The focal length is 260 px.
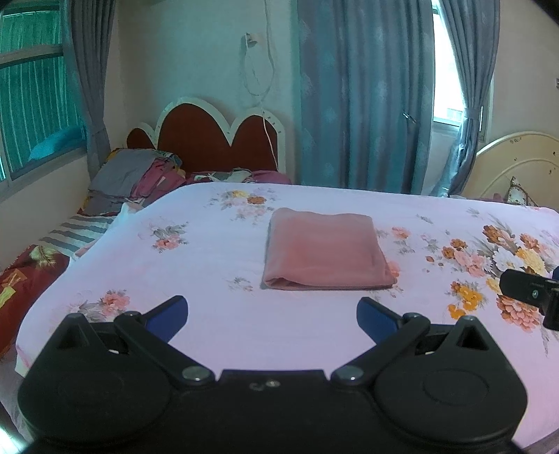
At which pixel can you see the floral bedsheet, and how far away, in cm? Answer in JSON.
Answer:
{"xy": [217, 279], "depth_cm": 49.0}

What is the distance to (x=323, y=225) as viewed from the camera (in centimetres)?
59.6

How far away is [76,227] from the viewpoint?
1334 millimetres

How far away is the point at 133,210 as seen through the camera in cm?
119.4

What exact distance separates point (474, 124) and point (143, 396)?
1.892 m

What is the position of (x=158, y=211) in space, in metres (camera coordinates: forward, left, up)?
(0.759, 0.363, 0.080)

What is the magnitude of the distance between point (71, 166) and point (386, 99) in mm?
2227

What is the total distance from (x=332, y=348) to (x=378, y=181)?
1476 millimetres

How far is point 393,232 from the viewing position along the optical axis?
62.1 cm

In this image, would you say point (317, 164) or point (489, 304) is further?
point (317, 164)

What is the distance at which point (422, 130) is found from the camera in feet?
4.251

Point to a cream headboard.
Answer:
[517,164]

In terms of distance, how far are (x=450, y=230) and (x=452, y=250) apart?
0.112m

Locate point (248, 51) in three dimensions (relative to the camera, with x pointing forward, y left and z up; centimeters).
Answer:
(142.0, 16.6, 125.5)

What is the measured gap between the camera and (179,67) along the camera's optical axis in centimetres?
155.6

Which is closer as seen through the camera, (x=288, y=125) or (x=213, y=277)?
(x=213, y=277)

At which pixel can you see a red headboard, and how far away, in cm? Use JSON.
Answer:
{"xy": [213, 140], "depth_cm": 173.4}

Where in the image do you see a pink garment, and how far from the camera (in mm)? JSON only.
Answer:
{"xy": [325, 248], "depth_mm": 538}

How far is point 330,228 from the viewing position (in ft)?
1.940

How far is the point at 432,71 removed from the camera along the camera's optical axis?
108.4 centimetres

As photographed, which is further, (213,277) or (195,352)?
(213,277)
